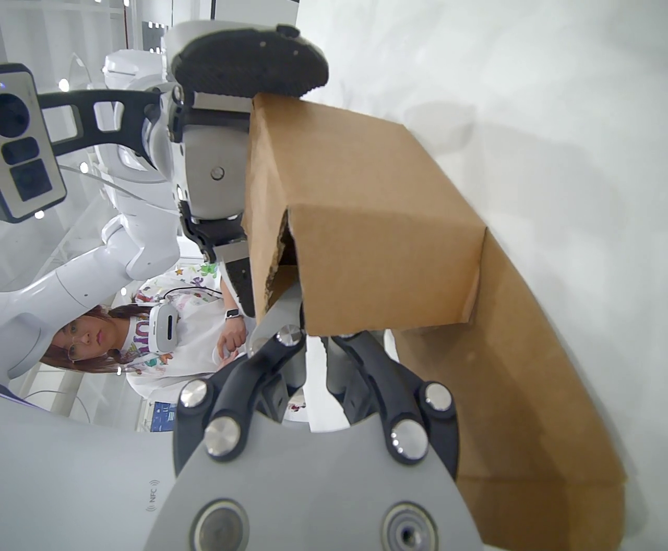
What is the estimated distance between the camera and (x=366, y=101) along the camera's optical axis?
18.3 cm

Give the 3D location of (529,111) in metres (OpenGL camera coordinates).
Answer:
(0.066, 0.049, -0.079)

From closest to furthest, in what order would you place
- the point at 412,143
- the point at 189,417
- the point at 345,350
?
the point at 189,417 < the point at 345,350 < the point at 412,143

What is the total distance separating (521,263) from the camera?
0.08m

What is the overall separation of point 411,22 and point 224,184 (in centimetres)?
14.2

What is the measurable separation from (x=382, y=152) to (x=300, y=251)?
0.06m

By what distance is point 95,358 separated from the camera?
26.75 inches

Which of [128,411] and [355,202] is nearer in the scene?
[355,202]

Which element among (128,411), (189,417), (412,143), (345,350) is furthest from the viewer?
(128,411)

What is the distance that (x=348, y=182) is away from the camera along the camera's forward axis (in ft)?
0.28

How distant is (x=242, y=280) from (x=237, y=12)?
4.578 ft

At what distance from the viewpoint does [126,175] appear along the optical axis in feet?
0.83

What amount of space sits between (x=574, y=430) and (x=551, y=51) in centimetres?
11.4

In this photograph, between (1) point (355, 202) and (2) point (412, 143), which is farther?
(2) point (412, 143)

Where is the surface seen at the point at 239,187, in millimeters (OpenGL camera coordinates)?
(-58, 45, -156)

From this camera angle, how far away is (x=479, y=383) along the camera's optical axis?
0.09 meters

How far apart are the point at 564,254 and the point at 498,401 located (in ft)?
0.18

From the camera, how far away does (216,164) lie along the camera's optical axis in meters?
0.14

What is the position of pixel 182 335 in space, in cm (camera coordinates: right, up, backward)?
(-47.2, -24.6, -77.2)

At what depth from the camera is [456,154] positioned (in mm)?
108

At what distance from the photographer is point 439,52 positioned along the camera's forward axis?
0.12 meters

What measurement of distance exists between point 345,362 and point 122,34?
7.00 meters

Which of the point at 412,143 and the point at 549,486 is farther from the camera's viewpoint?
the point at 412,143
